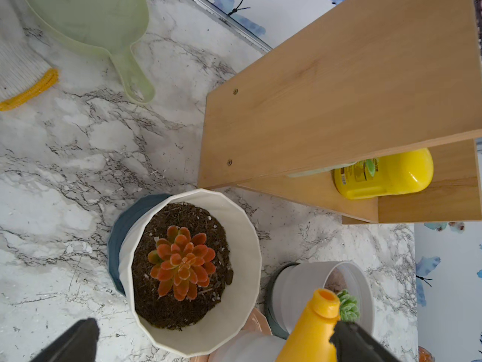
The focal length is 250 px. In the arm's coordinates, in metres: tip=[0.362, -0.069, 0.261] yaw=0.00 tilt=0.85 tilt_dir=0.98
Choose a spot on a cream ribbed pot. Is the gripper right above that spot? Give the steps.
Cream ribbed pot: pixel (243, 280)
Where the gripper would land: (131, 289)
Offset right in the picture ≈ 0.128 m
Offset up in the picture ≈ -0.004 m
Picture right, in the arm's axes = (cos(yaw), sin(yaw)) = (cos(0.00), sin(0.00)) = (1.000, 0.000)
Picture up, in the arm's axes = (-sin(yaw), cos(yaw)) = (0.000, 1.000)
Move = offset right · picture right + offset up · picture up = 0.128 · (1.000, 0.000) + (-0.004) · (0.000, 1.000) = (0.128, -0.004) m
Goal = tip + move = (0.362, -0.069) + (0.128, -0.004) = (0.490, -0.073) m
Distance to move = √(0.128² + (-0.004)²) = 0.128 m
Lined up (within 0.02 m)? 0.128 ≥ 0.02, so no
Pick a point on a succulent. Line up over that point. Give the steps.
Succulent: pixel (183, 266)
Where the gripper would land: (131, 289)
Offset right in the picture ≈ 0.051 m
Offset up in the picture ≈ 0.013 m
Picture right, in the arm's axes = (cos(yaw), sin(yaw)) = (cos(0.00), sin(0.00)) = (1.000, 0.000)
Picture up, in the arm's axes = (-sin(yaw), cos(yaw)) = (0.000, 1.000)
Move = offset right · picture right + offset up · picture up = 0.051 · (1.000, 0.000) + 0.013 · (0.000, 1.000) = (0.051, 0.013) m
Goal = tip + move = (0.362, -0.069) + (0.051, 0.013) = (0.413, -0.056) m
Distance to move = √(0.051² + 0.013²) = 0.053 m
Already lined up (within 0.02 m)? 0.053 ≥ 0.02, so no
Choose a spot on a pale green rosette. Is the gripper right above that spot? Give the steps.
Pale green rosette: pixel (349, 306)
Where the gripper would land: (131, 289)
Offset right in the picture ≈ 0.304 m
Offset up in the picture ≈ -0.046 m
Picture right, in the arm's axes = (cos(yaw), sin(yaw)) = (cos(0.00), sin(0.00)) = (1.000, 0.000)
Picture up, in the arm's axes = (-sin(yaw), cos(yaw)) = (0.000, 1.000)
Move = offset right · picture right + offset up · picture up = 0.304 · (1.000, 0.000) + (-0.046) · (0.000, 1.000) = (0.304, -0.046) m
Goal = tip + move = (0.362, -0.069) + (0.304, -0.046) = (0.666, -0.115) m
Distance to move = √(0.304² + (-0.046)²) = 0.307 m
Lined up (within 0.02 m)? 0.307 ≥ 0.02, so no
